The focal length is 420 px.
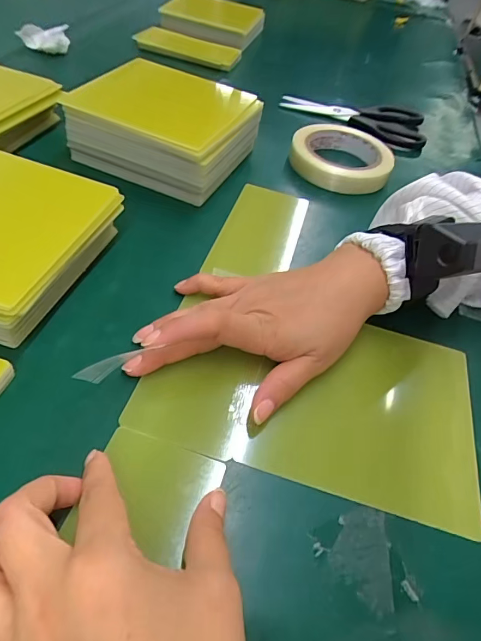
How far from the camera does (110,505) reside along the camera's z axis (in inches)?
7.02

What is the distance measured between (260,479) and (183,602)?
89 mm

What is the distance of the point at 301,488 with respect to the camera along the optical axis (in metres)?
0.234

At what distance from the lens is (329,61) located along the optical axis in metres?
0.707

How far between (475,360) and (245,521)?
0.675 ft

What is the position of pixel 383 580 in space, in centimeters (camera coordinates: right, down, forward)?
(7.1, 12.9, 20.9)

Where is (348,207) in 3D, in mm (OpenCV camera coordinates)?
(109, -114, 428)

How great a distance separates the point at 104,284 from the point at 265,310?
125 millimetres

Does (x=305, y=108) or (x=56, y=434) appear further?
(x=305, y=108)

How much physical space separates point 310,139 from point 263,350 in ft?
1.013

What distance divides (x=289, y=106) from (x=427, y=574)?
52.6 centimetres

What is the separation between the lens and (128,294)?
0.309 m

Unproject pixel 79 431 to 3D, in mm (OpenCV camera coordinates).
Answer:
(-91, 63, 239)

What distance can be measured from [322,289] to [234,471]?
0.126 metres

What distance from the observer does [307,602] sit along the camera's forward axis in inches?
7.84

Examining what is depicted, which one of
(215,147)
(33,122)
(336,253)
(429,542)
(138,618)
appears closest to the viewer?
(138,618)

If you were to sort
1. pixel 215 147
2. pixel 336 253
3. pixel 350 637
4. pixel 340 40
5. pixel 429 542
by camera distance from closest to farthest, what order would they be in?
1. pixel 350 637
2. pixel 429 542
3. pixel 336 253
4. pixel 215 147
5. pixel 340 40

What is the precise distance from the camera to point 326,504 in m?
0.231

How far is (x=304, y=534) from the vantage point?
0.219 meters

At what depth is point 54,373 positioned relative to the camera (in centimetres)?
25.9

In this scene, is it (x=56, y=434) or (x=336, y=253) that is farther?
(x=336, y=253)

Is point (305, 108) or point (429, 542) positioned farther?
point (305, 108)

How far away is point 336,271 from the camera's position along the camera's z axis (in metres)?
0.286
